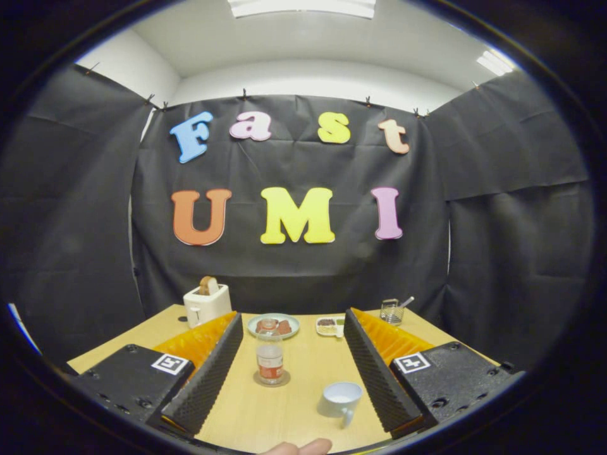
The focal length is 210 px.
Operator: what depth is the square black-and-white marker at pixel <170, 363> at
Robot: around 5.5 centimetres
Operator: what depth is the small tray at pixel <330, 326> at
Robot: around 69.2 centimetres
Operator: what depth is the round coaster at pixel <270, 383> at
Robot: around 34.5 centimetres
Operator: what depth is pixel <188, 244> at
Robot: around 88.3 centimetres
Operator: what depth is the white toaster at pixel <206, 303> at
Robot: around 59.6 centimetres
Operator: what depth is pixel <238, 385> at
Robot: around 33.0 centimetres
